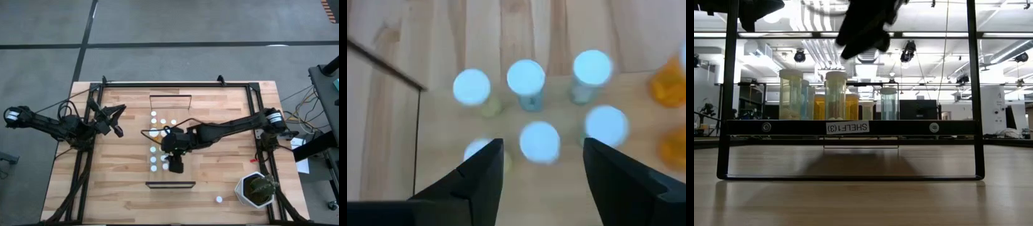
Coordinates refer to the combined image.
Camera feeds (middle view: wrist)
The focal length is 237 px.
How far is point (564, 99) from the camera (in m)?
0.222
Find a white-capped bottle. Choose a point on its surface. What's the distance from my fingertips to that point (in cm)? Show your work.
Where the fingertips would meet: at (549, 151), depth: about 10.9 cm
White-capped bottle: at (539, 141), depth: about 15.4 cm
Ahead = object depth - fingertip depth = 15.4 - 10.9 = 4.5 cm
Right of the fingertips: about -0.2 cm
Down from the fingertips: about 0.1 cm
Straight-line distance = sqrt(ahead^2 + right^2 + down^2) = sqrt(4.5^2 + (-0.2)^2 + 0.1^2) = 4.5 cm
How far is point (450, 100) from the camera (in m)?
0.232
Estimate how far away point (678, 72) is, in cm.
16.8
